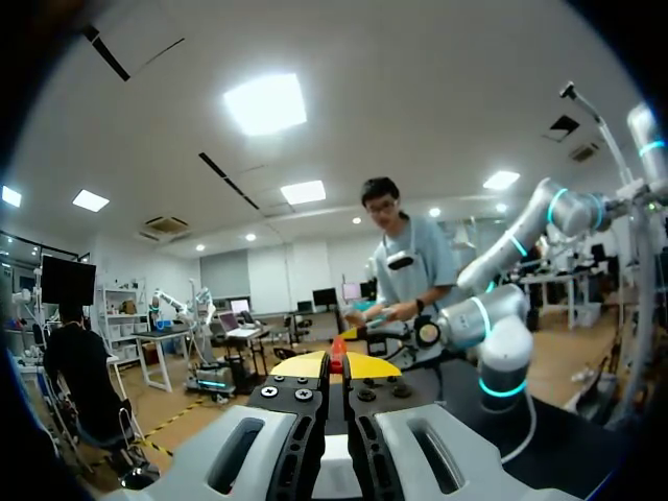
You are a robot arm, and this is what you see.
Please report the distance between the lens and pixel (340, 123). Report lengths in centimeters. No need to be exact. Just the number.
186
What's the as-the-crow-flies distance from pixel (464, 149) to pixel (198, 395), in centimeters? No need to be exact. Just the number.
466
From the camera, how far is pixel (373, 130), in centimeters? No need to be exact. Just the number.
202
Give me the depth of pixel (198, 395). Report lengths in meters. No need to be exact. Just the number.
1.89
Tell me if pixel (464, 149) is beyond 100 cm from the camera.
yes
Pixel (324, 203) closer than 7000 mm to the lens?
yes
